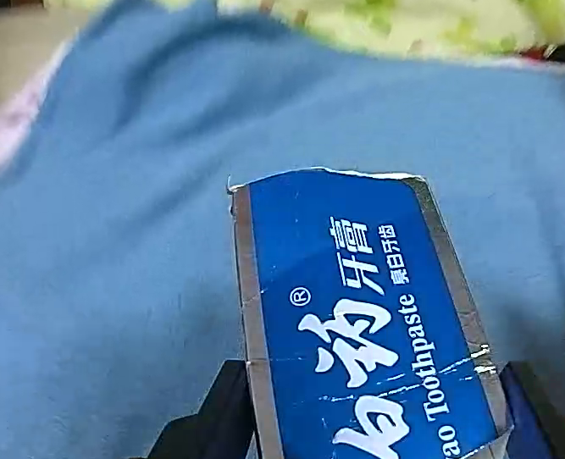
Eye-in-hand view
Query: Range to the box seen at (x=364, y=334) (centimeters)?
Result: About 11.3cm.
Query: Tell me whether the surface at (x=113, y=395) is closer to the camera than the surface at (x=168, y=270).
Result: Yes.
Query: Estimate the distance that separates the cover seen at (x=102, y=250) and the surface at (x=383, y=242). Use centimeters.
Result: Around 30.4cm, point to point.
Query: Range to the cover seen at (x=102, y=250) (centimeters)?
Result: The depth is 38.3cm.
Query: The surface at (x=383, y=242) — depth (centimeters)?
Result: 12.8cm.
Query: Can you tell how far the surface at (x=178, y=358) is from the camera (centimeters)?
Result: The camera is 30.5cm from the surface at (x=178, y=358).
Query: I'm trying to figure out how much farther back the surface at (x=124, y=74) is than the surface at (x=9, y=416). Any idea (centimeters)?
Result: It's 26.6cm farther away.
